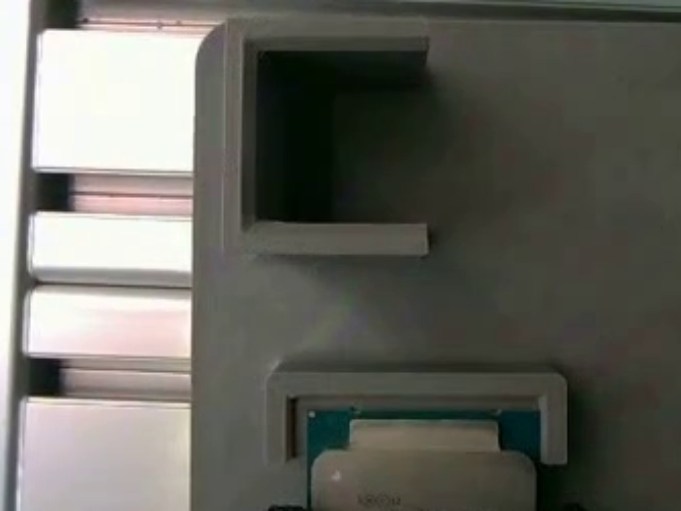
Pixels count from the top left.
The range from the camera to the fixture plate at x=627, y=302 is 16.4 cm.
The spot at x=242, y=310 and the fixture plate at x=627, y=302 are 8.0 cm apart.
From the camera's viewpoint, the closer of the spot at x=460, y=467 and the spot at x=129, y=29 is the spot at x=460, y=467.
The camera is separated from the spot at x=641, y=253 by 16.3 cm.
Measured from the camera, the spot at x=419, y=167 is 16.6 cm away.
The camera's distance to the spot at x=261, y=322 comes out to 16.9 cm.
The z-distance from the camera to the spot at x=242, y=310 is 16.9 cm.
